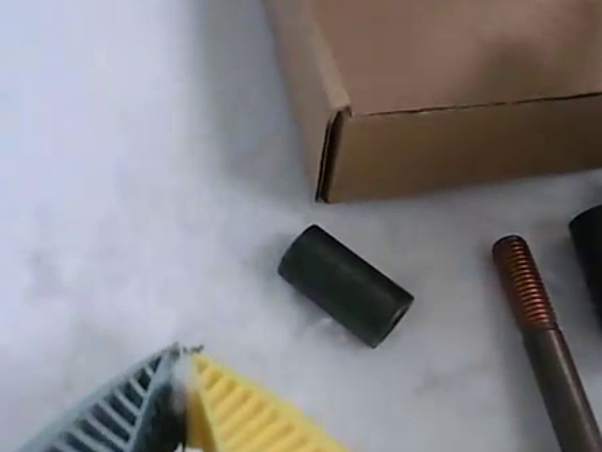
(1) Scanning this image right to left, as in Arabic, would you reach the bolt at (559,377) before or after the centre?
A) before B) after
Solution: A
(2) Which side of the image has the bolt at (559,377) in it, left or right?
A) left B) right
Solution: B
